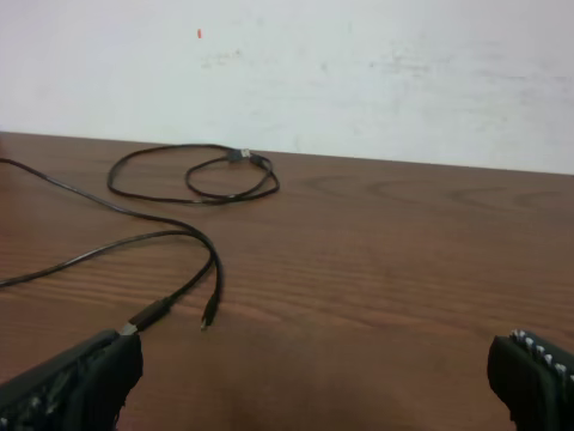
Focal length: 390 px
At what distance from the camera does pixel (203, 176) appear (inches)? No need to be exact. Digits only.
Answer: 21
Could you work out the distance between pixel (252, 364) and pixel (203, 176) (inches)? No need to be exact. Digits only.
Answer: 12
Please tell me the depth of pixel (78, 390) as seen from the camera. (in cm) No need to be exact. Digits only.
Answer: 7
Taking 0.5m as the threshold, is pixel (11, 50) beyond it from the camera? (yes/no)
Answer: Yes.
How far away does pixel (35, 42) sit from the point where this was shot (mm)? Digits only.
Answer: 585
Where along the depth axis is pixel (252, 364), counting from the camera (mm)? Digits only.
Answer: 284
